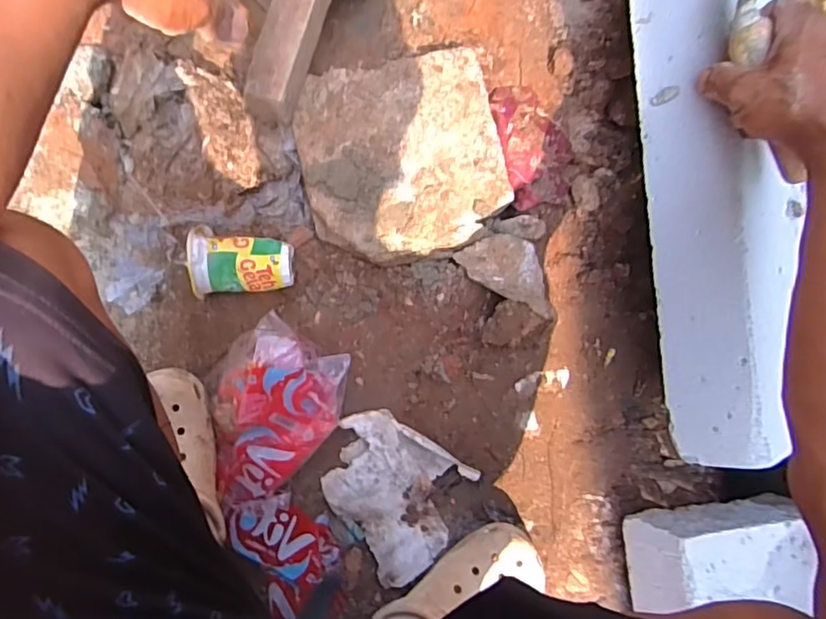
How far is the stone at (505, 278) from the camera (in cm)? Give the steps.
Endpoints: (453, 256), (552, 310)
Physical size ≈ 11.4 cm
Size in the image = √((552 − 453)² + (310 − 256)²) = 113 px
Focal length ≈ 570 px
Distance from the camera = focal length × physical size ÷ size in the image = 570 × 11.4 ÷ 113 = 57.5 cm
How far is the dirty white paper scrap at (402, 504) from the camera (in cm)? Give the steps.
Endpoints: (326, 472), (444, 551)
Physical size ≈ 15.0 cm
Size in the image = √((444 − 326)² + (551 − 472)²) = 142 px
Distance from the camera = focal length × physical size ÷ size in the image = 570 × 15.0 ÷ 142 = 60.2 cm
